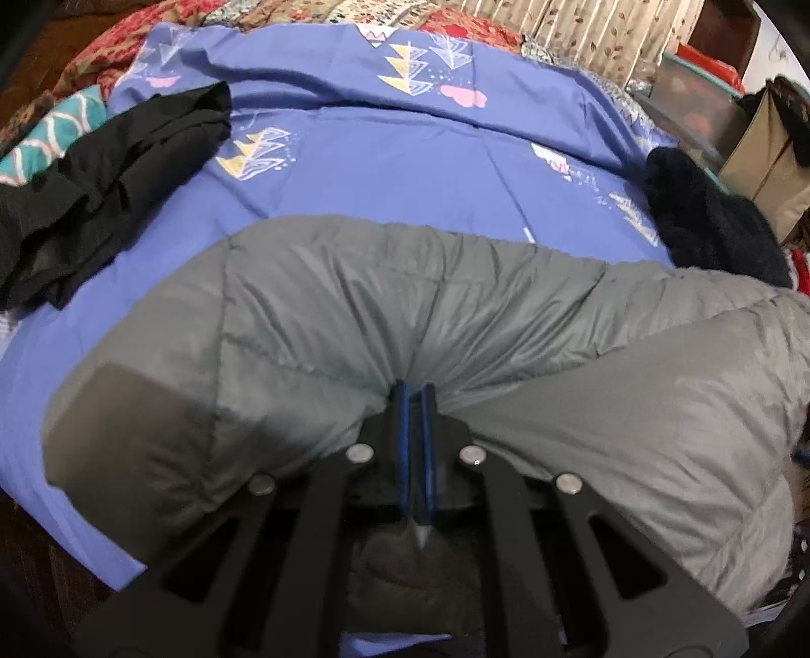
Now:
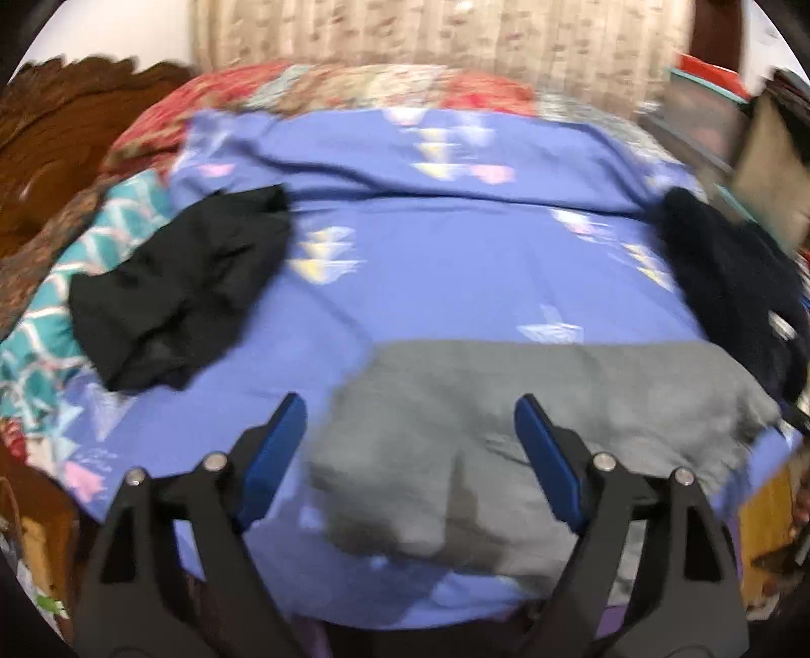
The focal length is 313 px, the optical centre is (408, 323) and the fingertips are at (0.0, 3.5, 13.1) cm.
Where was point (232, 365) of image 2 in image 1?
[114, 270]
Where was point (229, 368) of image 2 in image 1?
[110, 275]
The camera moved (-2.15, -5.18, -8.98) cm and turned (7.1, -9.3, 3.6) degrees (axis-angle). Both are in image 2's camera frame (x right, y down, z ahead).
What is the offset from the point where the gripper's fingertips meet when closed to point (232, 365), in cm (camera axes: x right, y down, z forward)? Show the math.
Same point in image 1: (114, 270)
Lens distortion: too large to triangulate
Depth ~ 30.9 cm
Right of the camera ~ -19.8 cm
Down from the camera ~ 4.7 cm
From the fingertips = (right, down, depth) - fingertips = (-19.8, 4.7, 30.9) - (0.0, 3.5, 13.1) = (-19.8, 1.2, 17.8) cm
Would the fingertips close on that exact spot? no
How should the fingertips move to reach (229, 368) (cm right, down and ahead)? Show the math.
Same point in image 1: (110, 275)
Lens distortion: too large to triangulate
Depth ~ 30.5 cm
Right of the camera ~ -19.9 cm
Down from the camera ~ 5.1 cm
From the fingertips = (right, down, depth) - fingertips = (-19.9, 5.1, 30.5) - (0.0, 3.5, 13.1) = (-19.9, 1.6, 17.4) cm
Would the fingertips close on that exact spot? no
